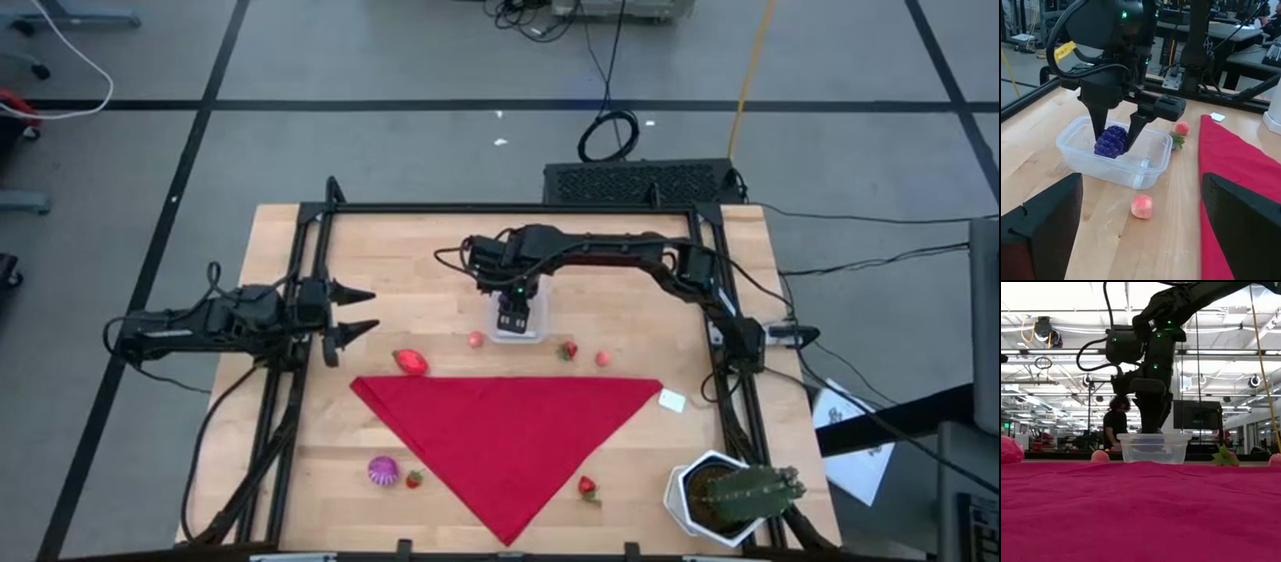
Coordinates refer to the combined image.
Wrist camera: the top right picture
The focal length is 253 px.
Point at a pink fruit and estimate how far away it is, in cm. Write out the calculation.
Position in the image: (1141, 206)
Edges: (1141, 194), (1141, 218)
Apparent span = 218 - 194 = 24 px
Real span ~ 3.1 cm
Distance = focal length * real span / apparent span = 253 * 3.1 / 24 = 32.7 cm
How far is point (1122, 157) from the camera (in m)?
0.448
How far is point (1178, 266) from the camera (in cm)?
28.0
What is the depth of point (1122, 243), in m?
0.297
